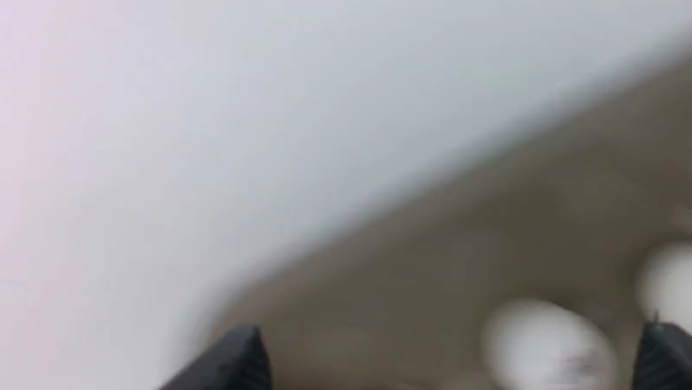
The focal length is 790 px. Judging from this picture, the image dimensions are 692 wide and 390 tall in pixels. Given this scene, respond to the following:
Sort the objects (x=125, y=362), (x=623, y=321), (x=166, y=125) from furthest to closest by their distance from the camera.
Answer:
1. (x=623, y=321)
2. (x=125, y=362)
3. (x=166, y=125)

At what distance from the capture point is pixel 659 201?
1.071 ft

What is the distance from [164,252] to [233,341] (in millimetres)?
176

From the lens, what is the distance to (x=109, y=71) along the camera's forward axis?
230 millimetres

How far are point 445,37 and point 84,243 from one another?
0.448 feet

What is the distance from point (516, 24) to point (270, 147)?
96 mm

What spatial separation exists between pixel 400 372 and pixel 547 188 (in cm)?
10.0

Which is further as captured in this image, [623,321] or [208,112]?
[623,321]

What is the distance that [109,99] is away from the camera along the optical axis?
0.771 ft

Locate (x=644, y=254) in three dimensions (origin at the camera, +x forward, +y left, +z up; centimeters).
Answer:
(34.2, -13.4, -2.7)

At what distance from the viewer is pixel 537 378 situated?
13.32 inches

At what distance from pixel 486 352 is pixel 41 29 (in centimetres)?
22.1

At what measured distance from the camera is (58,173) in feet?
0.805

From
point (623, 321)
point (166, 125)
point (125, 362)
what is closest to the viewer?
point (166, 125)

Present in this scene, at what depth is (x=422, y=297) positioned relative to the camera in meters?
0.312

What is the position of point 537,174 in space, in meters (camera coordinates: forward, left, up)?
(0.296, -0.073, 0.008)

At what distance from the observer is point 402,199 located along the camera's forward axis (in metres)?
0.306

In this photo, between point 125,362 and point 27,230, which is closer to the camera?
point 27,230

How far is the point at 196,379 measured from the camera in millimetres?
99

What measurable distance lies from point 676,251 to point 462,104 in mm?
136

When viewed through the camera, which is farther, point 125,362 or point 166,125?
point 125,362

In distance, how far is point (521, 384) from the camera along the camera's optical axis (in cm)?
34.1

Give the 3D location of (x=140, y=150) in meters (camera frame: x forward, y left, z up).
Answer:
(0.250, 0.062, 0.014)
